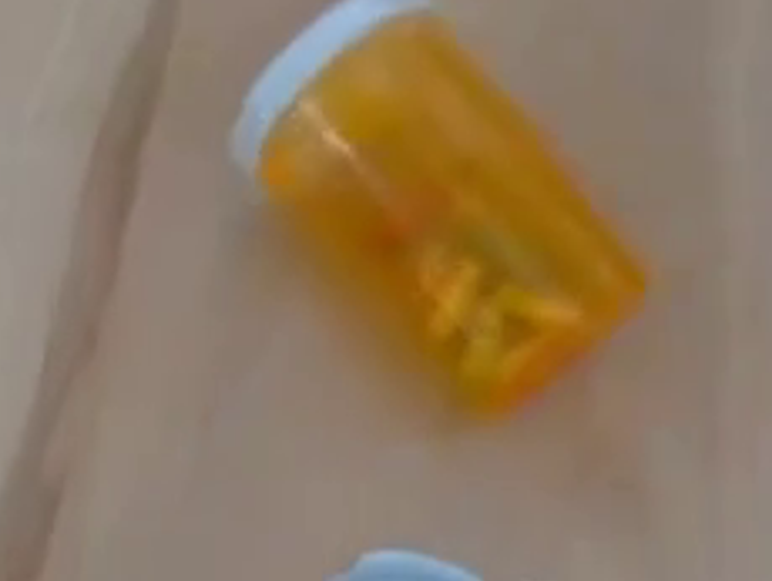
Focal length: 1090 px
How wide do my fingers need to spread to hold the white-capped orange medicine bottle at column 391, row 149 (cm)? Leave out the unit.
4.1

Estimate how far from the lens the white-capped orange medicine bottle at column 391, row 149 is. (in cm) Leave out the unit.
17.7

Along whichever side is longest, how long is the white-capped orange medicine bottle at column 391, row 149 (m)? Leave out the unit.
0.074

